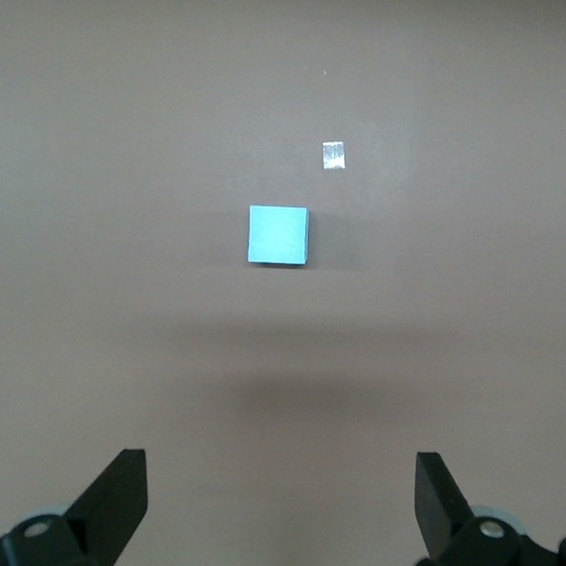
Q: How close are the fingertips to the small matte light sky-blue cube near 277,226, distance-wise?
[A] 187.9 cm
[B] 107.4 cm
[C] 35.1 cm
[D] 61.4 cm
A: [C]
